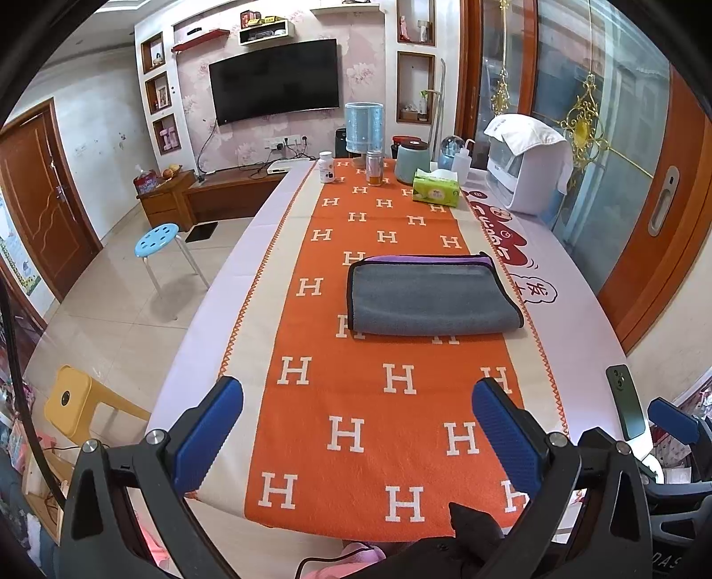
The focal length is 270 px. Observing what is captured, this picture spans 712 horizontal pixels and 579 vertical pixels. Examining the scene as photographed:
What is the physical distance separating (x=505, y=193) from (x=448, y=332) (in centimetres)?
60.8

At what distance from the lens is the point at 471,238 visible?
615 mm

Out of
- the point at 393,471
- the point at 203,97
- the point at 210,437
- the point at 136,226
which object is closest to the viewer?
the point at 210,437

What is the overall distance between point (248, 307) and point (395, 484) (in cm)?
37.5

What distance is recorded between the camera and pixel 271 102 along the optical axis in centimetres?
175.9

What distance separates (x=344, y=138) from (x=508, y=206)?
172.9 centimetres

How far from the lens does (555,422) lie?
0.975 feet

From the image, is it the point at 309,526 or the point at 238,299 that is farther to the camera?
the point at 238,299

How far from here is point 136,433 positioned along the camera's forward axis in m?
0.929

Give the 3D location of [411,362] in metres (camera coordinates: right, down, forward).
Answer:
(0.084, 0.089, 0.389)

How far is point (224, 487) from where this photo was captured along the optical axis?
25.8 cm

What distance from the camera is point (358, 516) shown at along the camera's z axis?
24.2 cm

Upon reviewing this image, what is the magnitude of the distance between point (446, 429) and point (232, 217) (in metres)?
2.444

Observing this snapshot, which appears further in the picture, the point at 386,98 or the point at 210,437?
the point at 386,98

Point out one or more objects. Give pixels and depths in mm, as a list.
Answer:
- orange runner (378, 401): 349 mm
- grey towel (429, 303): 452 mm
- long table (574, 320): 428 mm
- dark television (273, 80): 1609 mm

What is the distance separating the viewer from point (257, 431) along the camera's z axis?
0.317 meters

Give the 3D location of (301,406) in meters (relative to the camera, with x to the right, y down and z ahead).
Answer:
(-0.070, 0.140, 0.345)

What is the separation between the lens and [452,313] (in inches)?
17.04
